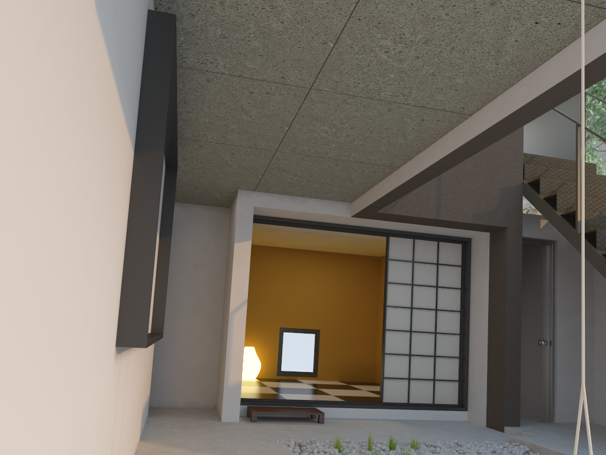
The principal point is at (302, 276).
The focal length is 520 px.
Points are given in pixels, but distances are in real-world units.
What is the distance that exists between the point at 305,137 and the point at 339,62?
1.03 metres

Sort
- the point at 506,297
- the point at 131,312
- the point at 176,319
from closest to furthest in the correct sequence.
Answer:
the point at 131,312
the point at 506,297
the point at 176,319

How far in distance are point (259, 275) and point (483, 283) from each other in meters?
3.66

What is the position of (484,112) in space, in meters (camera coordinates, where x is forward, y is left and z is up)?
(2.97, -1.03, 0.94)

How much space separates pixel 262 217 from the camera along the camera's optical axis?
5432 mm

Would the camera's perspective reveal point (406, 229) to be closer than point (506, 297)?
No

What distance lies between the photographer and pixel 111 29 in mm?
1253

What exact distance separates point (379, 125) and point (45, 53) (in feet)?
9.21

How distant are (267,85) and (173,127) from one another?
2.05 ft

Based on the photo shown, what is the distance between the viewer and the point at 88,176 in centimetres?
112

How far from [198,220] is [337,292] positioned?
334 cm

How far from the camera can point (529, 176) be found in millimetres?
5451

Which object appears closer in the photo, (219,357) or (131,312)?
(131,312)

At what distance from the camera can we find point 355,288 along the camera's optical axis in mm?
8549

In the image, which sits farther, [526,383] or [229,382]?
[526,383]

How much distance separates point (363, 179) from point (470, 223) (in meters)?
1.42

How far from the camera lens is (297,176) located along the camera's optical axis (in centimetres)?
450

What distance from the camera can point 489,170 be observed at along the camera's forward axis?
5332 mm

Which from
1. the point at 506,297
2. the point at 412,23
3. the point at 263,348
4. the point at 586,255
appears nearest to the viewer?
the point at 412,23

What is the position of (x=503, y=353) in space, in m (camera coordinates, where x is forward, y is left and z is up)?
(5.21, -2.00, -0.77)

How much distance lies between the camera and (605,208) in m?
5.04

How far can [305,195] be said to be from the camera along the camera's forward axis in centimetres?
509

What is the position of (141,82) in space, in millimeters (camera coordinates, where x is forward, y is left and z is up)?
(1967, 609, 733)
